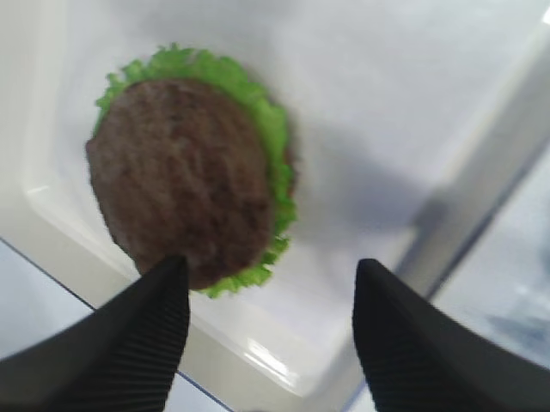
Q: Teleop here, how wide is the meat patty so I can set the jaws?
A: Approx. 7.5cm
